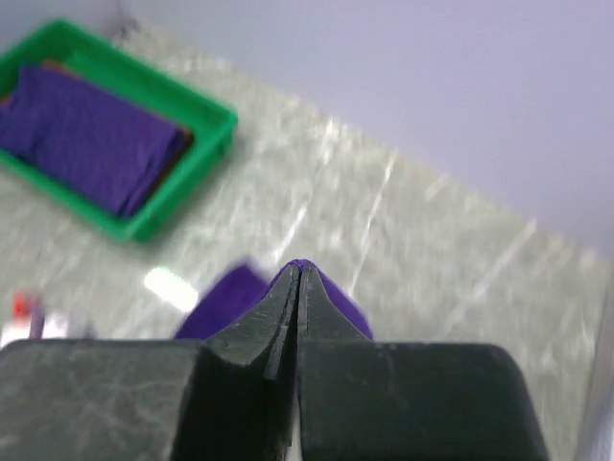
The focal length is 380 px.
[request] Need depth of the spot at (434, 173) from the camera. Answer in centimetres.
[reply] Looks like 60.5 cm.
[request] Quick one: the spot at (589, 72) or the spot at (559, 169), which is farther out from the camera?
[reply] The spot at (559, 169) is deeper.
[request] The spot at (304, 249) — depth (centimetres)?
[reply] The depth is 53.5 cm.
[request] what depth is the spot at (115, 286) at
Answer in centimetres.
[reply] 49.4 cm.
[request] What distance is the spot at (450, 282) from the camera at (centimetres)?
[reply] Roughly 52.8 cm from the viewpoint.
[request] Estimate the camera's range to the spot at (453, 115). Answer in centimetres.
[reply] Close to 51.3 cm.
